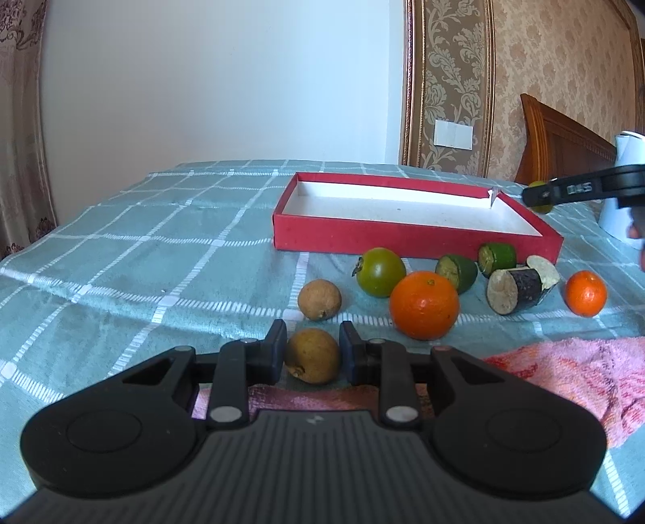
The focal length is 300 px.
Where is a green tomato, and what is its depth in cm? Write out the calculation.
Location: (379, 270)
Opposite edges: (363, 290), (393, 252)
Span in pixels = √((393 − 363)² + (290 − 252)²) = 48 px
Real span ≈ 3.4 cm
Depth = focal length × real span / span in pixels = 300 × 3.4 / 48 = 21.2 cm
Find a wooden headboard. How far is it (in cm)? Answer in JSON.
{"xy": [560, 148], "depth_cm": 98.7}
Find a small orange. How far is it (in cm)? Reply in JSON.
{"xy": [424, 302], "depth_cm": 16.1}
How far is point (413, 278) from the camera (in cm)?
17.4
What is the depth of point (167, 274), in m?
0.232
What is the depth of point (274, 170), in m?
0.579
